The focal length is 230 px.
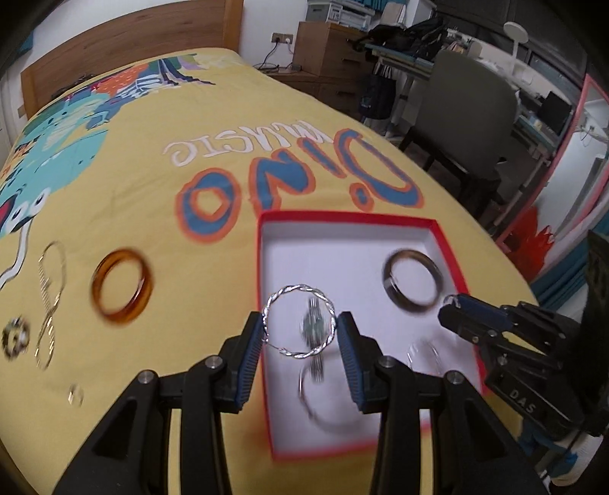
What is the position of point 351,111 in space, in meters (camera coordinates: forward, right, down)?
(1.524, 0.384, -1.118)

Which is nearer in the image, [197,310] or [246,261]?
[197,310]

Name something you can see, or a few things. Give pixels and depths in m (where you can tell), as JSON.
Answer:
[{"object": "twisted silver hoop", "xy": [300, 322]}, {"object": "dark bangle", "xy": [413, 282]}, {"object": "bare yellow bed", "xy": [160, 160], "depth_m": 0.290}, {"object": "red box", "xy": [263, 267]}]

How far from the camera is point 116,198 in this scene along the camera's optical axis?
0.23 metres

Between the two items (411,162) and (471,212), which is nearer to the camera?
(411,162)

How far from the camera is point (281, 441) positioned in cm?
13.5

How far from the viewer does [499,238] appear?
1.06m

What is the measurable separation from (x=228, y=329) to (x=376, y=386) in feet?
0.46

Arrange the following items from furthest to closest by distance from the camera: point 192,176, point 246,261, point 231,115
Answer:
point 231,115, point 192,176, point 246,261

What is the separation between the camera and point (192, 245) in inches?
8.53

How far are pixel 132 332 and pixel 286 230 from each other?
176 mm

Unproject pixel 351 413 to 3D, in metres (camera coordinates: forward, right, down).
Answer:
(0.155, 0.041, 0.126)

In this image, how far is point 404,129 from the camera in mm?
1505

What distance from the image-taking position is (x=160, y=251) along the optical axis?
205 mm

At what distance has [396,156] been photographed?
0.42 metres

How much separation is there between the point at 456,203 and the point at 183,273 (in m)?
0.47

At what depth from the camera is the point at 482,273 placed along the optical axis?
26.3 cm

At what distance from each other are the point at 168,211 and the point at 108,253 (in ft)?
0.28
